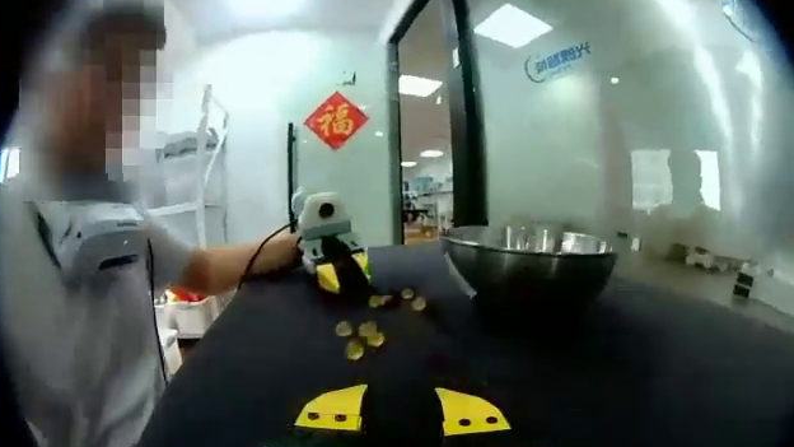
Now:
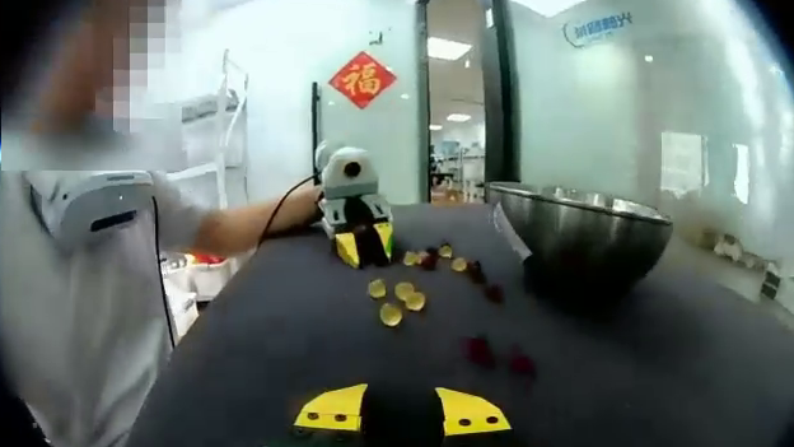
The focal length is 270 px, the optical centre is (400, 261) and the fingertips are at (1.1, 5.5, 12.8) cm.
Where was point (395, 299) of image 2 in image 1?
[359, 337]
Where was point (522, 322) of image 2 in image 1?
[479, 350]
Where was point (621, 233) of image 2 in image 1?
[562, 271]
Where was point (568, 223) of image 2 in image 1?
[511, 267]
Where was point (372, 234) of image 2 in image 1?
[350, 266]
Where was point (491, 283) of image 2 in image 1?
[449, 317]
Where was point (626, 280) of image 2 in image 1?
[575, 311]
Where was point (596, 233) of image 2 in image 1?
[538, 273]
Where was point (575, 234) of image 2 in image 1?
[519, 276]
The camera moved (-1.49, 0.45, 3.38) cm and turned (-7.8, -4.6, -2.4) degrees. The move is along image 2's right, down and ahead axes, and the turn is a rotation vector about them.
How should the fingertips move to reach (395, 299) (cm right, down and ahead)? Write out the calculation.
Same point in image 1: (359, 337)
Lens distortion: too large to triangulate
Depth ≈ 21.8 cm
Right of the camera = (x − centre x) × depth / focal length = (395 − 400) × 21.8 / 270 = -0.4 cm
Down from the camera = (y − centre y) × depth / focal length = (299 − 261) × 21.8 / 270 = 3.1 cm
From the fingertips = (right, down, depth) − fingertips = (-0.4, 3.1, 21.8) − (1.1, 5.5, 12.8) = (-1.5, -2.4, 9.0) cm
Between the fingers? no
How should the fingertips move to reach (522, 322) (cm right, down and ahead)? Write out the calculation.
Same point in image 1: (479, 350)
Lens distortion: too large to triangulate
Depth ≈ 17.7 cm
Right of the camera ≈ 8.8 cm
Down from the camera ≈ 4.4 cm
From the fingertips = (right, down, depth) − fingertips = (8.8, 4.4, 17.7) − (1.1, 5.5, 12.8) = (7.7, -1.1, 4.9) cm
Between the fingers? no
